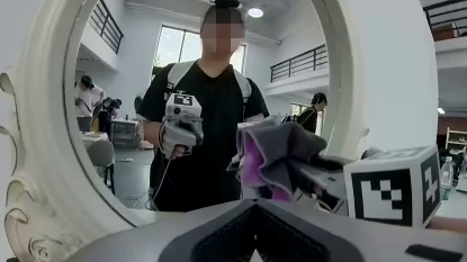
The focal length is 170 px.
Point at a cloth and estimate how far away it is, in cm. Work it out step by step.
Position in the image: (269, 144)
Endpoints: (253, 186), (291, 121)
Size in pixels = √((291 − 253)² + (186 − 121)²) = 75 px
Real size ≈ 10.8 cm
Distance from the camera = focal length × real size / size in pixels = 170 × 10.8 / 75 = 24.5 cm
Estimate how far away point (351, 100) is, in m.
0.304
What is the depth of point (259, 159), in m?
0.238
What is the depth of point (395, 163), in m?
0.109
